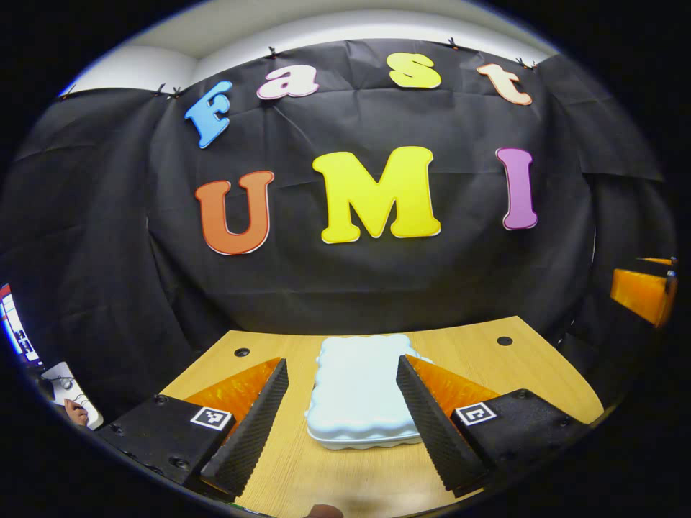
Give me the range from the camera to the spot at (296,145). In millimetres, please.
597 millimetres
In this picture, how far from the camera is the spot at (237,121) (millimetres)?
608 millimetres
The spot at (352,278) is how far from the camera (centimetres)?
64.8 centimetres
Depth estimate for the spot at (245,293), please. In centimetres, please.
70.3 centimetres
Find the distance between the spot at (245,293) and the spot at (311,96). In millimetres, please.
769 millimetres
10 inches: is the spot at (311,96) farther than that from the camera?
yep
